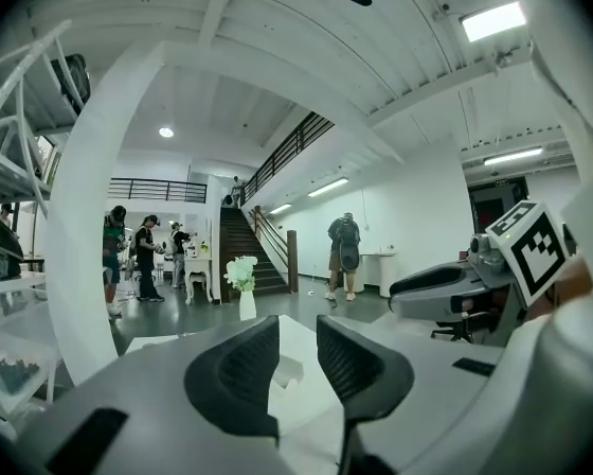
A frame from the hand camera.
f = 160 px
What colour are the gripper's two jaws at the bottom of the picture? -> The gripper's jaws are black.
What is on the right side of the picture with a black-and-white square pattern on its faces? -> A cube with printed markers
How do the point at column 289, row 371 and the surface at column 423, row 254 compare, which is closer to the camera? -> The point at column 289, row 371.
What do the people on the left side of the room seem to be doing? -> Standing around, some near a white table
